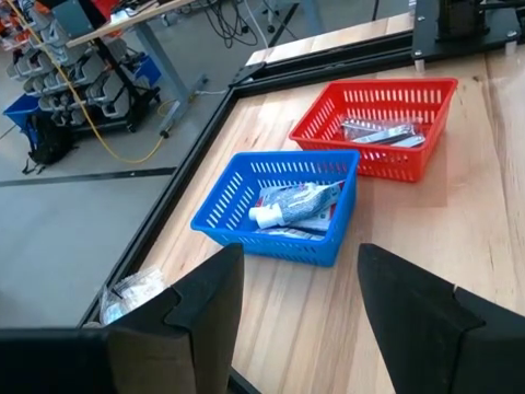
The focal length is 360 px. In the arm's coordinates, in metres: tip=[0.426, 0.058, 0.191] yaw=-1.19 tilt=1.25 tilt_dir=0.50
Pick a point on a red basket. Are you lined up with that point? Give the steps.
Red basket: at (412, 100)
Going straight down, the gripper lands: below the image
Error right in the image: about 0.112 m
Error up in the image: about 0.310 m
Image right, in the arm's axes = (cos(yaw), sin(yaw)) = (cos(-1.19), sin(-1.19)) = (0.372, -0.928)
Image up, in the arm's axes = (-sin(yaw), cos(yaw)) = (0.928, 0.372)
Move = error right * image right + error up * image up = 0.112 * (0.372, -0.928) + 0.310 * (0.928, 0.372) = (0.329, 0.011) m
Goal = tip + move = (0.426, 0.058) + (0.329, 0.011) = (0.755, 0.069) m
Distance to move = sqrt(0.329^2 + 0.011^2) = 0.329 m
Lined up (within 0.02 m)? 0.329 >= 0.02, so no
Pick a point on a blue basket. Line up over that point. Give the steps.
Blue basket: at (257, 170)
Going straight down, the gripper lands: below the image
Error right in the image: about -0.079 m
Error up in the image: about 0.274 m
Image right, in the arm's axes = (cos(yaw), sin(yaw)) = (cos(-1.19), sin(-1.19)) = (0.372, -0.928)
Image up, in the arm's axes = (-sin(yaw), cos(yaw)) = (0.928, 0.372)
Move = error right * image right + error up * image up = -0.079 * (0.372, -0.928) + 0.274 * (0.928, 0.372) = (0.225, 0.175) m
Goal = tip + move = (0.426, 0.058) + (0.225, 0.175) = (0.651, 0.233) m
Distance to move = sqrt(0.225^2 + 0.175^2) = 0.285 m
Lined up to begin with (within 0.02 m)? 0.285 >= 0.02, so no
